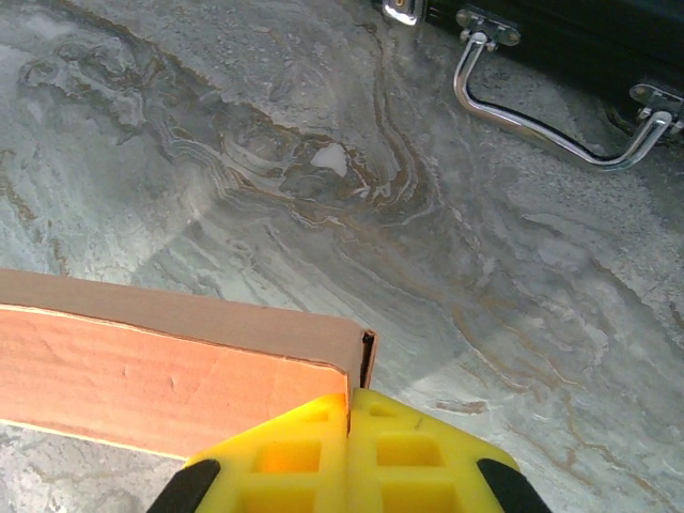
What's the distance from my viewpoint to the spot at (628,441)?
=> 190 millimeters
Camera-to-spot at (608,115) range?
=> 227 millimeters
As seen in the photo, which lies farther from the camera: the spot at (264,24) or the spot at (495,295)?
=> The spot at (264,24)
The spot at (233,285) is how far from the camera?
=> 228 millimeters
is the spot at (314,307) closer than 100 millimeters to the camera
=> No
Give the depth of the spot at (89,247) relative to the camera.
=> 243 millimeters
